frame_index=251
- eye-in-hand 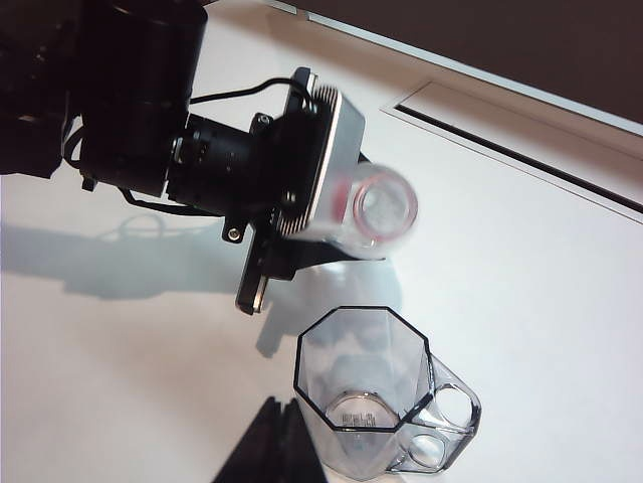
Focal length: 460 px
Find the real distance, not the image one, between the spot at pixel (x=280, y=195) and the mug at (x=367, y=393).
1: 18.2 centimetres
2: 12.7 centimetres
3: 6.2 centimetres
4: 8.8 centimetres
1

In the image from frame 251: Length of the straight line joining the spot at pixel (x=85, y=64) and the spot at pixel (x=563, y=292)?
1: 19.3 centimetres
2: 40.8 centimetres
2

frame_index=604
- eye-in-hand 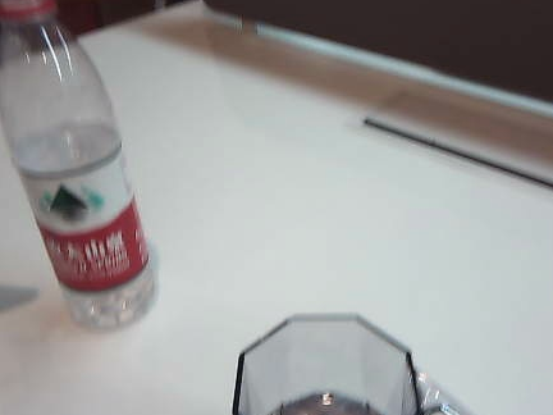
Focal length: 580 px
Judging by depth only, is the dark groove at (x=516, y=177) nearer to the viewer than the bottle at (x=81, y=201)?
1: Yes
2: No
2

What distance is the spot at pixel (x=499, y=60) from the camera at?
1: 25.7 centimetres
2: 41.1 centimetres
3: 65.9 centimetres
3

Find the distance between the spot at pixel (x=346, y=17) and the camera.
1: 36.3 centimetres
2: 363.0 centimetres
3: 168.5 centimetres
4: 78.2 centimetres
4

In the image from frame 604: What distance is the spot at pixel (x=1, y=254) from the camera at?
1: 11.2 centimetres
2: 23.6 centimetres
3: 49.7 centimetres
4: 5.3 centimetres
3

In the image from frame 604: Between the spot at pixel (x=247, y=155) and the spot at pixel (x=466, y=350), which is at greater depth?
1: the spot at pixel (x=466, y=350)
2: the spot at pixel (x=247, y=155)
2

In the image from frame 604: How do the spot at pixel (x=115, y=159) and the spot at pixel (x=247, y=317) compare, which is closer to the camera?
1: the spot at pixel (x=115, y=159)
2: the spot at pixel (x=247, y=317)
1

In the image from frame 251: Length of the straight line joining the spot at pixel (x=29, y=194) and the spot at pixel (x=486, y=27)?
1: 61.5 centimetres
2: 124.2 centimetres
1

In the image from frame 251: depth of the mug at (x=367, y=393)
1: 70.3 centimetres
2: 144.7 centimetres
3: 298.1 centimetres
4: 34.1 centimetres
4

